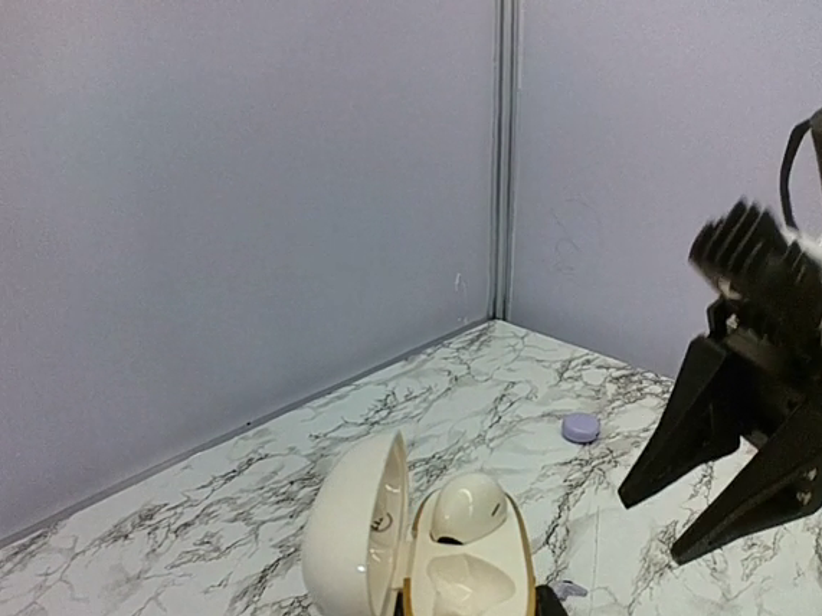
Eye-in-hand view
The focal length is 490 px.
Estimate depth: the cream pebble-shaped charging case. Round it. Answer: approximately 3 inches
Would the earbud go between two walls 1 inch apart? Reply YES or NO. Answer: YES
